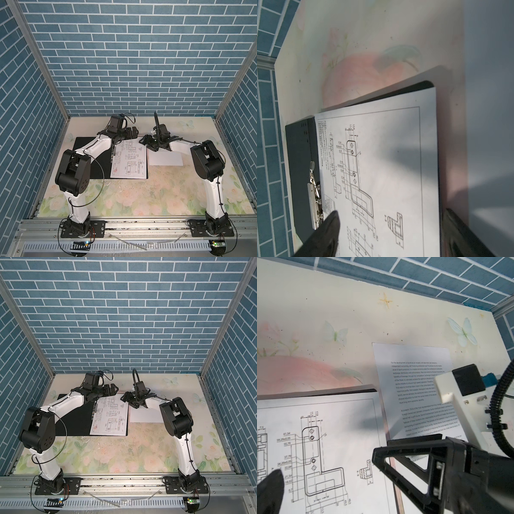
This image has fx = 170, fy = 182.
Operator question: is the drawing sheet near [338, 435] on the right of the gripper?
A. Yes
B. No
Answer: B
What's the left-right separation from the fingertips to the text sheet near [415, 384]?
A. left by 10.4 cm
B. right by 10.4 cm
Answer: B
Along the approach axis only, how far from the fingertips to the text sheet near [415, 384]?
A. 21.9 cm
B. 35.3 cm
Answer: A
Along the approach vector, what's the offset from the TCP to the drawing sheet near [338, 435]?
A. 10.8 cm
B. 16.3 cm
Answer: A
